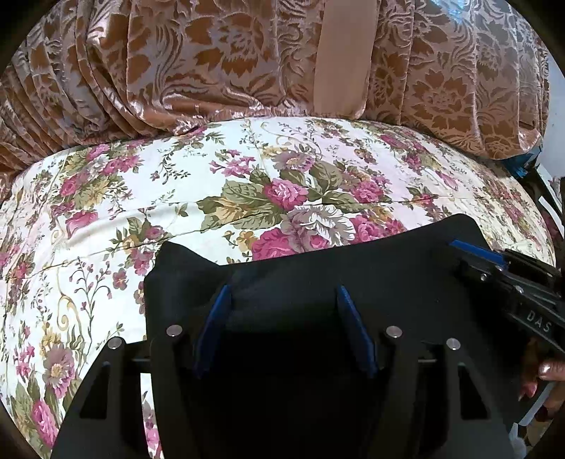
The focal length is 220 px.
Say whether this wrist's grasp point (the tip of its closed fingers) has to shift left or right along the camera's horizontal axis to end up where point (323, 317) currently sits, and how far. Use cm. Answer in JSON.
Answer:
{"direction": "right", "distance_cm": 2.4}

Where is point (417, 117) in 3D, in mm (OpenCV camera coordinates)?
(368, -325, 436)

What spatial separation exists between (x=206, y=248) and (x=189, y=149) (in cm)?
17.9

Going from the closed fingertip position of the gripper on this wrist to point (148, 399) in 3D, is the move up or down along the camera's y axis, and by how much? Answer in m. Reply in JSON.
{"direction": "down", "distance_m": 0.075}

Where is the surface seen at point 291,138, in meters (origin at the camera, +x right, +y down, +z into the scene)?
(0.016, -0.154, 0.314)

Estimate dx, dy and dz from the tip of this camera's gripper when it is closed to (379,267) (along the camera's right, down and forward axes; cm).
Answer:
(7.0, -1.3, 1.3)

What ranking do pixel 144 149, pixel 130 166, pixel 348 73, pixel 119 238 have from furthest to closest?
pixel 348 73, pixel 144 149, pixel 130 166, pixel 119 238

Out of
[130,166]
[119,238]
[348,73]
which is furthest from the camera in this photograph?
[348,73]

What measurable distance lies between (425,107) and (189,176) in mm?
574

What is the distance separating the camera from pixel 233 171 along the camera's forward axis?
24.6cm

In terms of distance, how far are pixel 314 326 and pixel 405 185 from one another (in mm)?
262

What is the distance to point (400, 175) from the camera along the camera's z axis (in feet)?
0.962

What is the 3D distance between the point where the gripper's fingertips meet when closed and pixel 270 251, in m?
0.052

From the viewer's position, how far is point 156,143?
28.4 centimetres

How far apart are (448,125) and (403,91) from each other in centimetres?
16.8

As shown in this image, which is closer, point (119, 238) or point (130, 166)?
point (119, 238)

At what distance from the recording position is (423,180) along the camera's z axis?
0.296 m

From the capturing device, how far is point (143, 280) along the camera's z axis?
148 millimetres

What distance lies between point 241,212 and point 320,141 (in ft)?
0.664

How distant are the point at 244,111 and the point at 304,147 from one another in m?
0.172

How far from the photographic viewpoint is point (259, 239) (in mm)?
183

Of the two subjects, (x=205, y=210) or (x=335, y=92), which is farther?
(x=335, y=92)

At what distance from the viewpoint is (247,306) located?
0.388ft

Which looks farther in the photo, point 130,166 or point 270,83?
point 270,83

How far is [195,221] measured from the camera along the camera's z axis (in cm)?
18.9

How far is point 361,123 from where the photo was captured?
0.394 m

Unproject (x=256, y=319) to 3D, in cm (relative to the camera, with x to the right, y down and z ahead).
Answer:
(-1.4, 4.6, 11.3)
